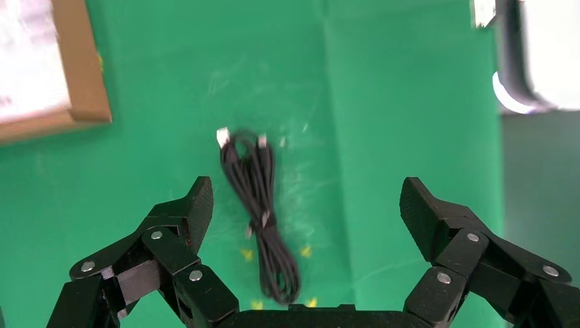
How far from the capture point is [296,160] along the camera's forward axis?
31.4cm

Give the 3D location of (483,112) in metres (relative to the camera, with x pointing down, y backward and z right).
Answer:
(-0.055, -0.293, 0.191)

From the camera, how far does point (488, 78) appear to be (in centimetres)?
29.1

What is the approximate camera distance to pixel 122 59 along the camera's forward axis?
1.035 ft

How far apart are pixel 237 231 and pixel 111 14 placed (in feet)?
0.872

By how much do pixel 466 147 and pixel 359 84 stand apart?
12.5cm

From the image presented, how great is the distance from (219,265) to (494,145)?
32.0cm

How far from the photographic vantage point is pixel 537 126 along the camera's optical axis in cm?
32.5

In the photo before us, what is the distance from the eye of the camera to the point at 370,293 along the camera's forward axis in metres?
0.321

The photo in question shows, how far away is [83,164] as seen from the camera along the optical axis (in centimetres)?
33.4

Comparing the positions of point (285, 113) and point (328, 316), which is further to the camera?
point (285, 113)

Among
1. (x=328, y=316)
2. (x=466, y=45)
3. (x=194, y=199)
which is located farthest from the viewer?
(x=466, y=45)

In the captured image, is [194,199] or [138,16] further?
[138,16]

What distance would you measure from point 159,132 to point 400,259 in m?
0.293

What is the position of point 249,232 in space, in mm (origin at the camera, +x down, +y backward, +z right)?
(72, -328, -45)

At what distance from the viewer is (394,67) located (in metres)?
0.298

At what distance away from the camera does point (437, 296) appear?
0.077m
